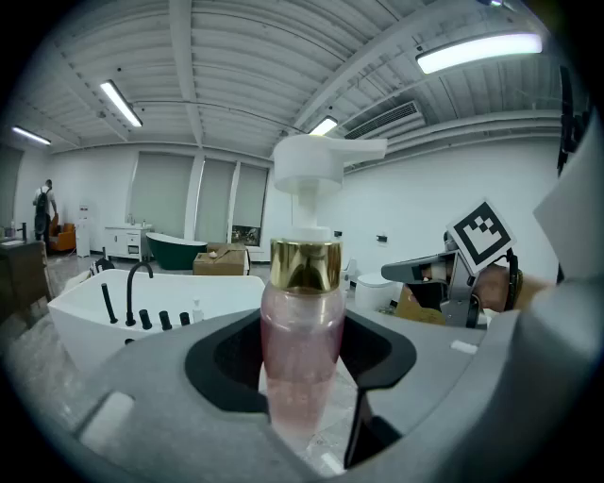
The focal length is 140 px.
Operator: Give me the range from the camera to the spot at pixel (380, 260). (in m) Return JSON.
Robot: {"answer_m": 2.35}
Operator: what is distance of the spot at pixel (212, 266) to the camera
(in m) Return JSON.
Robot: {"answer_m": 1.85}
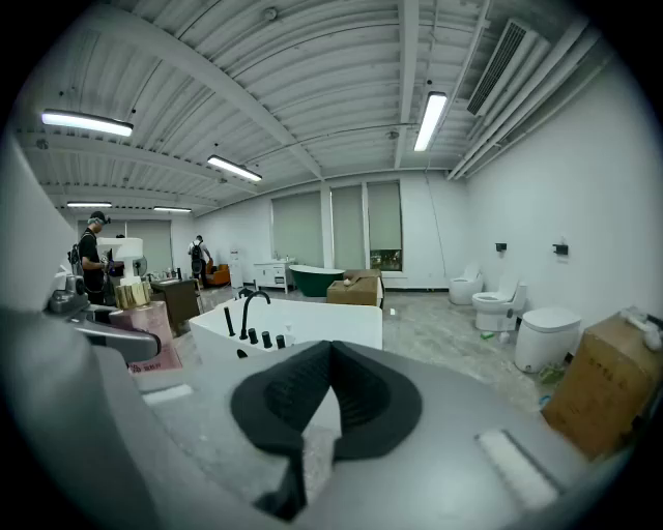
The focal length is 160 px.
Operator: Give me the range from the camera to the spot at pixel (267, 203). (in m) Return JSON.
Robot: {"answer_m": 4.13}
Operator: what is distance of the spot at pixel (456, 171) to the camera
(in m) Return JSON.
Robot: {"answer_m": 2.37}
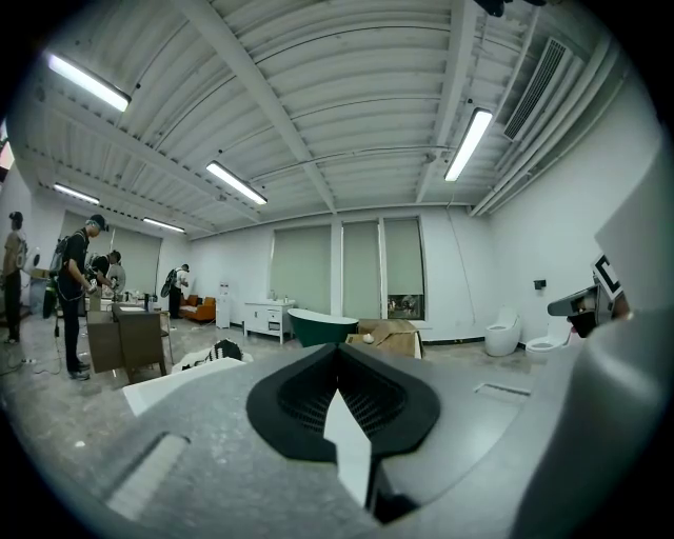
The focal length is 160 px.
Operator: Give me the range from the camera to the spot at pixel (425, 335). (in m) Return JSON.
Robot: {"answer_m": 2.64}
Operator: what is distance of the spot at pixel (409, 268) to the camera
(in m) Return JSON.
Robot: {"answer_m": 3.06}
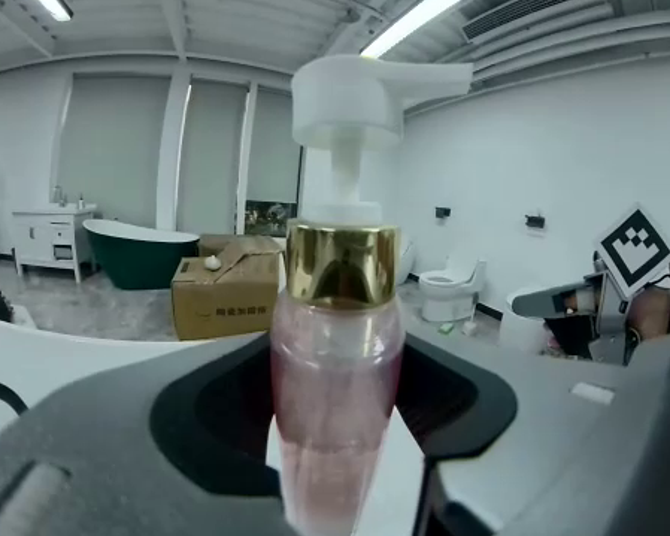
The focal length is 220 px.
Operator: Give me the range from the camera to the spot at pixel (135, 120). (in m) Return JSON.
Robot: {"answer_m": 1.85}
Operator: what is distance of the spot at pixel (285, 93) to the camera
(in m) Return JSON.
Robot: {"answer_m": 2.54}
